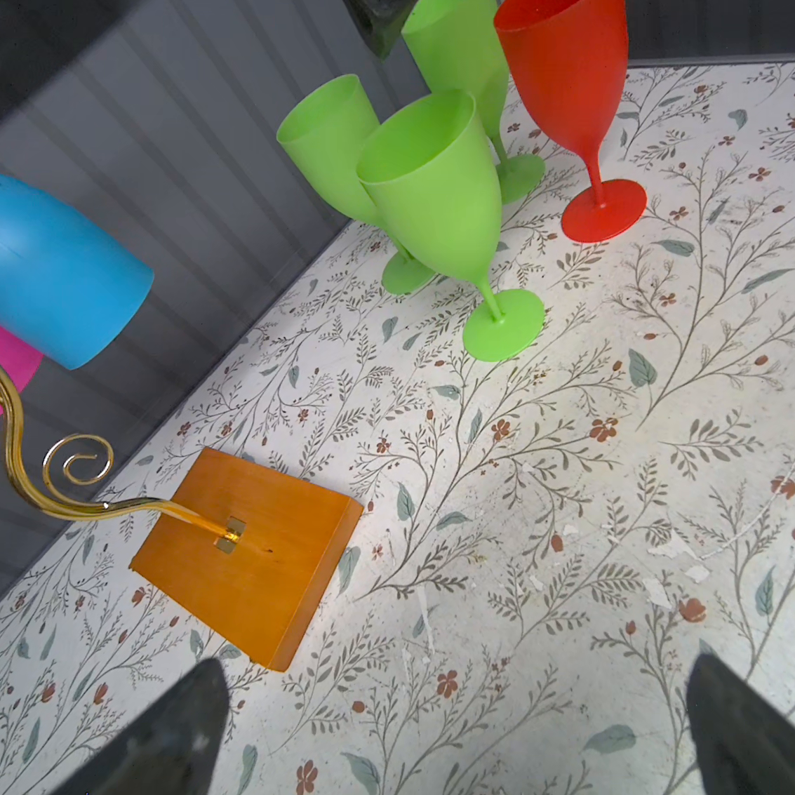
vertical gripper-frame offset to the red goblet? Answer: 15.3 cm up.
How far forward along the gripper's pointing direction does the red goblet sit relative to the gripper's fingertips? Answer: 29.5 cm.
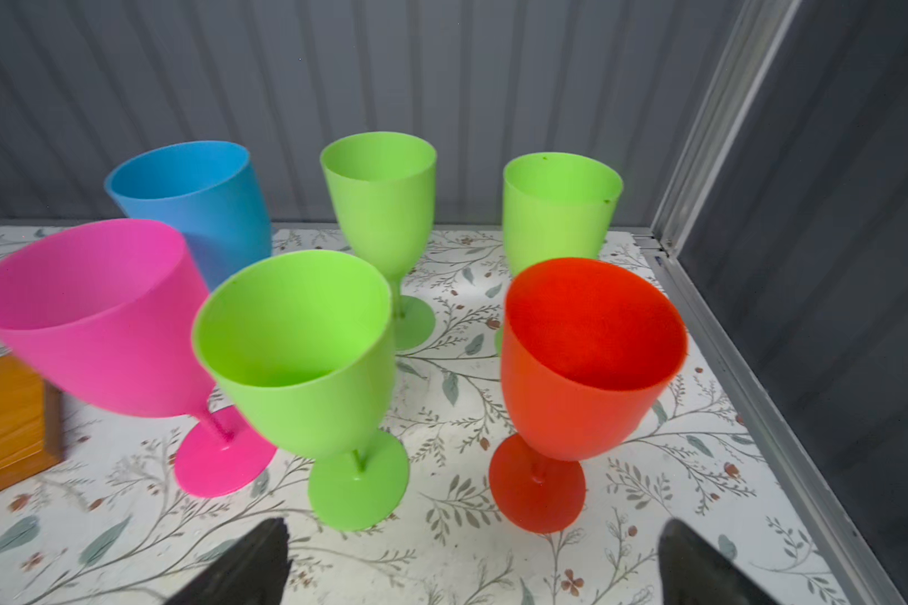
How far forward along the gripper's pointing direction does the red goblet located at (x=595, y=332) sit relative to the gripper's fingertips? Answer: 13.8 cm.
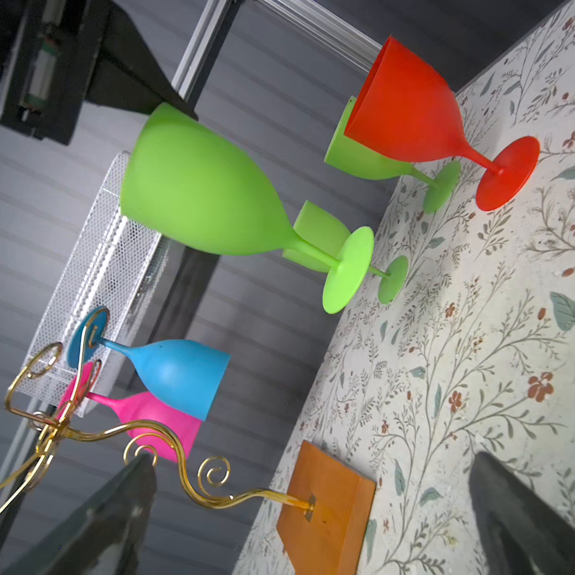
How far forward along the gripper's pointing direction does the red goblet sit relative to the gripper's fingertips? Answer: 24.8 cm.
